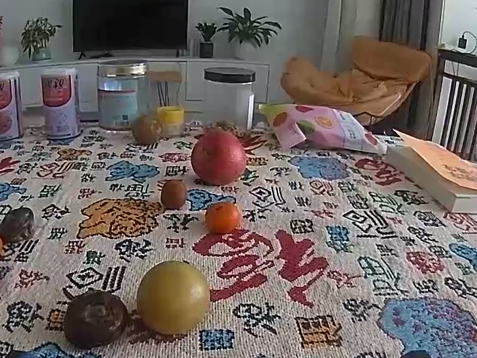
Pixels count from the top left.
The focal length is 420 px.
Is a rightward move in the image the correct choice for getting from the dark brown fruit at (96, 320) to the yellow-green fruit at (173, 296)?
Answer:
yes
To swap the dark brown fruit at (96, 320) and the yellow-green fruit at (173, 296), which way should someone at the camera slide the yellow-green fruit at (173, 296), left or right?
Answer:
left
